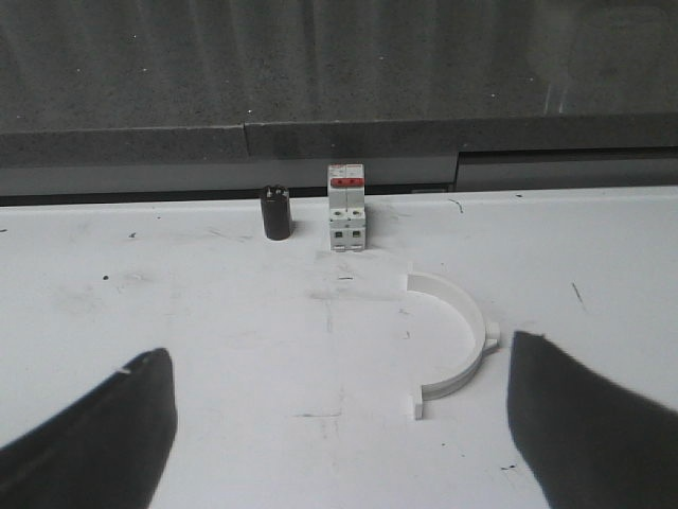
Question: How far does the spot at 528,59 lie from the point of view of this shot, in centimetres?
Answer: 62.2

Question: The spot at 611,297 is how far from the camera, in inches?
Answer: 18.3

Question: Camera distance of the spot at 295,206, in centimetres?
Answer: 58.2

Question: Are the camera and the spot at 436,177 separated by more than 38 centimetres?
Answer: Yes.

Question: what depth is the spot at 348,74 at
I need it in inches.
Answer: 24.0

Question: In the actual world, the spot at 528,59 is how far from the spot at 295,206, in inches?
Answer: 12.9

